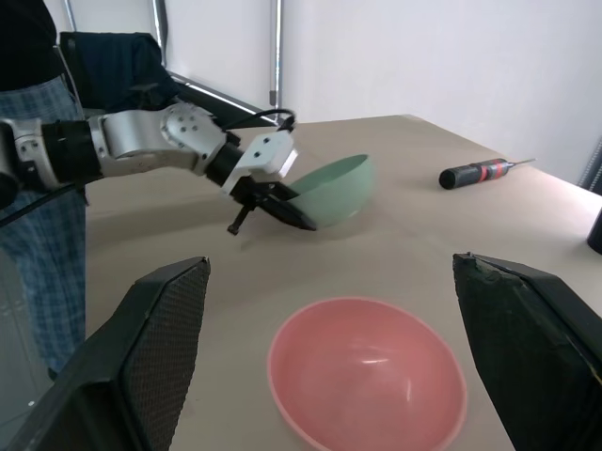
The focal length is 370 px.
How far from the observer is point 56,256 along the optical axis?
0.73 m

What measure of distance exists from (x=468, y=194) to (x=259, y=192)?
367mm

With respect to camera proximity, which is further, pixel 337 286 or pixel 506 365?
pixel 337 286

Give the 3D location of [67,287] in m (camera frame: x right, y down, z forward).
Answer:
(-0.472, 0.124, 0.755)

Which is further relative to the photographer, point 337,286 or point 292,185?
point 292,185

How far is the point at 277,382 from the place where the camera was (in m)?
0.26

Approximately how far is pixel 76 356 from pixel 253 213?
16.77 inches

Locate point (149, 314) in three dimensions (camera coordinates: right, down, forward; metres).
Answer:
(-0.027, 0.016, 0.067)

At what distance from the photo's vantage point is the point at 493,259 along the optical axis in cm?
8.7

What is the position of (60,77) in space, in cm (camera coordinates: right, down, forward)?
(-41.5, -26.3, 64.3)

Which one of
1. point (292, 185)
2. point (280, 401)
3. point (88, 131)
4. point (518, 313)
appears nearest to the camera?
point (518, 313)

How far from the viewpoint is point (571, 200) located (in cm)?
59.5

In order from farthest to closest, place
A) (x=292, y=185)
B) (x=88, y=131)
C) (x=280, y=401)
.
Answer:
1. (x=292, y=185)
2. (x=88, y=131)
3. (x=280, y=401)

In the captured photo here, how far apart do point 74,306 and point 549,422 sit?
88.2 cm

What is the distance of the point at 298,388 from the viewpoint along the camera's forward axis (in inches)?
10.79

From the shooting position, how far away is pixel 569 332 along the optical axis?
0.06 meters

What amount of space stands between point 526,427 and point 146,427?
0.07m

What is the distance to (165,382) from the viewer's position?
69 mm

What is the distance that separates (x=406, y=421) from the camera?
0.26 meters

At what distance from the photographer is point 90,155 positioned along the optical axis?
34.6 centimetres

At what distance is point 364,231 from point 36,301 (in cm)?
68.8

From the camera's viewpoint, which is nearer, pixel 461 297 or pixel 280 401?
pixel 461 297
